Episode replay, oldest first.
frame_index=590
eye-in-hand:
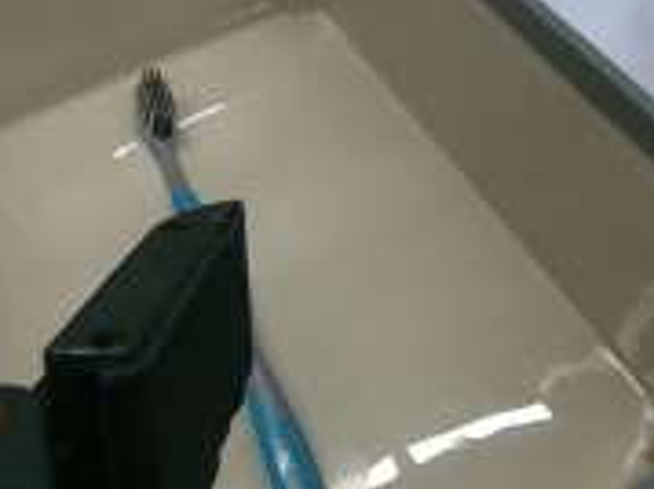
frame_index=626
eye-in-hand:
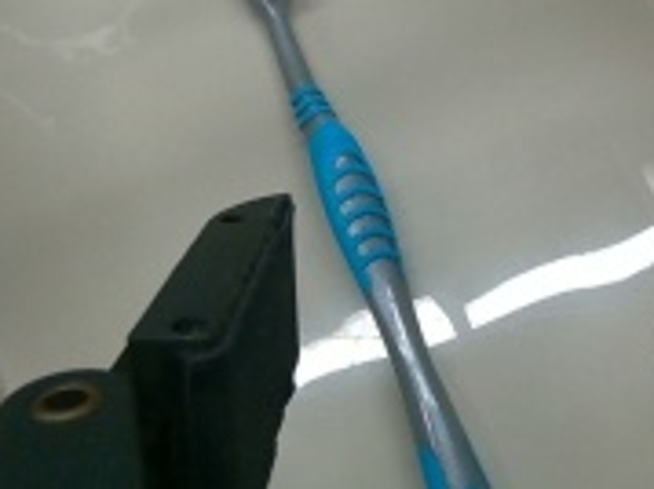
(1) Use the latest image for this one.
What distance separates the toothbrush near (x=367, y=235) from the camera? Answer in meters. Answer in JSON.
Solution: {"result_m": 0.163}
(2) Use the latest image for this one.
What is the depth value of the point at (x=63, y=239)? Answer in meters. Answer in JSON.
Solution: {"result_m": 0.187}
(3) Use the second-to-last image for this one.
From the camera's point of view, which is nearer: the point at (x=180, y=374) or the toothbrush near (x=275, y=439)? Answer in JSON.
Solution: {"result": "point at (x=180, y=374)"}
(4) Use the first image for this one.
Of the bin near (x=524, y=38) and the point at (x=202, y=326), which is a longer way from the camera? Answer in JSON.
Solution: {"result": "bin near (x=524, y=38)"}
